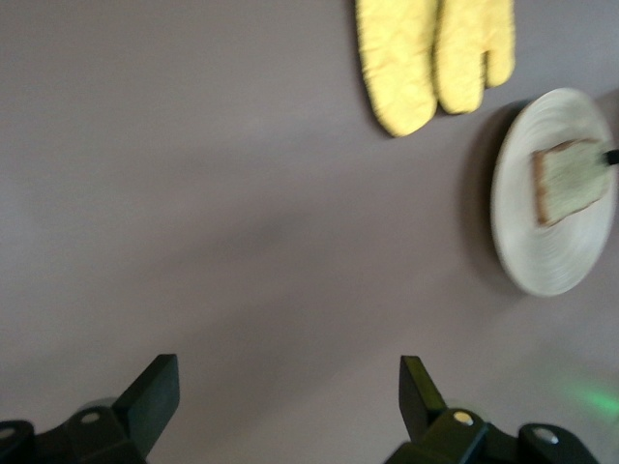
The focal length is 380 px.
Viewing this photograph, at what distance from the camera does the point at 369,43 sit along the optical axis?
399 mm

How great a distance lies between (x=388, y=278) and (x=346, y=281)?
0.061m

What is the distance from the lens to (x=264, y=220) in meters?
0.377

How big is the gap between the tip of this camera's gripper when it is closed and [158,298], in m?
0.214

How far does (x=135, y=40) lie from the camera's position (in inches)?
12.15

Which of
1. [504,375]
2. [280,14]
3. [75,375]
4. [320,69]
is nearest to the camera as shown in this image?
[75,375]

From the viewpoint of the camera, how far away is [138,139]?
0.316 m

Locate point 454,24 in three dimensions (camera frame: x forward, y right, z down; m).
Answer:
(0.426, 0.162, -0.243)

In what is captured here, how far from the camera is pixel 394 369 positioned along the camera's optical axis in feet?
1.568

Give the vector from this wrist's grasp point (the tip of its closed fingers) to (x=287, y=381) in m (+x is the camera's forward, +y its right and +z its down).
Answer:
(0.241, -0.017, 0.095)

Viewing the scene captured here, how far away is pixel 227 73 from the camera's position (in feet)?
1.137

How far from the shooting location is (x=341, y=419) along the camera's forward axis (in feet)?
1.464

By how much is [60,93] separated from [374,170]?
1.008 feet

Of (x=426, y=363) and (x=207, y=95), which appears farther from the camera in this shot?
(x=426, y=363)

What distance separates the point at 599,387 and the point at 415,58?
0.746 meters

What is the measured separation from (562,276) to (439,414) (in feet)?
1.993

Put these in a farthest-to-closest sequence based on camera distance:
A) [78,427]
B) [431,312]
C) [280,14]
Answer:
[431,312], [280,14], [78,427]

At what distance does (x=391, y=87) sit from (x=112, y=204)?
1.014ft

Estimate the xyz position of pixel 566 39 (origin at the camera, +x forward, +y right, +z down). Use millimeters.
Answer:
(587, 400, -311)

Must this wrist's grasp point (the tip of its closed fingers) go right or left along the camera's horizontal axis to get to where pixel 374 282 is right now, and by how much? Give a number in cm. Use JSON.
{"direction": "right", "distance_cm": 8.5}

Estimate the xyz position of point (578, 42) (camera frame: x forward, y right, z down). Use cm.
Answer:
(60.3, 43.1, -31.5)

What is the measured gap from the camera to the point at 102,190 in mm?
307

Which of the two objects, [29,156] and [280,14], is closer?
[29,156]

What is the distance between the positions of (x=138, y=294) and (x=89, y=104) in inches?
6.34

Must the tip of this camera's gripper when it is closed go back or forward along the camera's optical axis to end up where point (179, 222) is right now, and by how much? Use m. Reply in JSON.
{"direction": "forward", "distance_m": 0.174}

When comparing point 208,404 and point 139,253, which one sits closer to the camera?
point 139,253

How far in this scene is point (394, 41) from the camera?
413 mm
